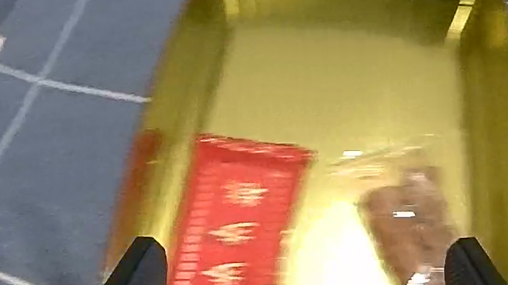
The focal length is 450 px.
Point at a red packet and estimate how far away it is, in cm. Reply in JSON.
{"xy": [240, 184], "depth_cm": 21.3}
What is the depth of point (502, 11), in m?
0.234
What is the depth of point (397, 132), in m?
0.243
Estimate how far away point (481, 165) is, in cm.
23.3
